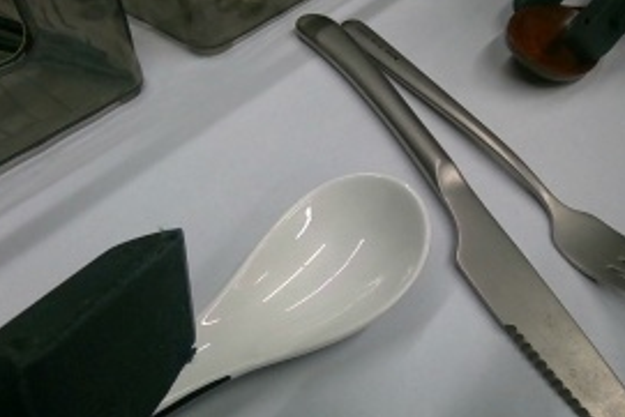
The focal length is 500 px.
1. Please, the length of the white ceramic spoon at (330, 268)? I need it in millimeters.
70 millimeters
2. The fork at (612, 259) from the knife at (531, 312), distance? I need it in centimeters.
3.6 centimeters
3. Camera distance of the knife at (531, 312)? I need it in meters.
0.145 meters
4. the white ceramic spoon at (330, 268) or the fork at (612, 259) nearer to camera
The white ceramic spoon
